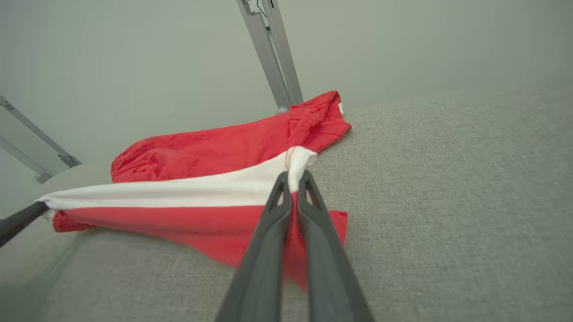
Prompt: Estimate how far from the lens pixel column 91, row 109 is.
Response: 0.716 m

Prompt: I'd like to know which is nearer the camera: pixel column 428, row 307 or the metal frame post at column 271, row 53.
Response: Pixel column 428, row 307

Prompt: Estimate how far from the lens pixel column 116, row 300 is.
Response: 0.175 m

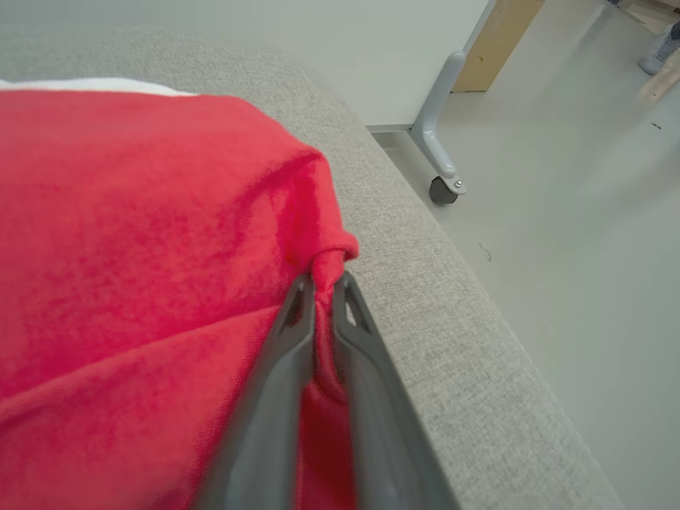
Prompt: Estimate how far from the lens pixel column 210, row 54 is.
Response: 0.228 m

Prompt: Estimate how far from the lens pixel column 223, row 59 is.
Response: 0.230 m

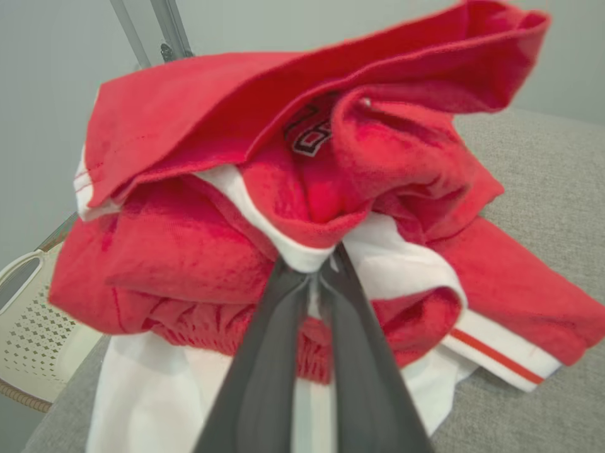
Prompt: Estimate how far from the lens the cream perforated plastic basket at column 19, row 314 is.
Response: 0.461 m

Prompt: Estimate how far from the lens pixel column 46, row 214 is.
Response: 0.565 m

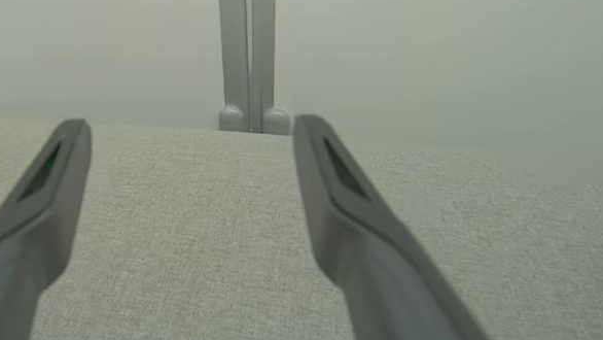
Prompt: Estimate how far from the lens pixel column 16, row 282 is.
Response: 0.069 m

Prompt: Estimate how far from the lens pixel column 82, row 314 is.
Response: 0.286 m

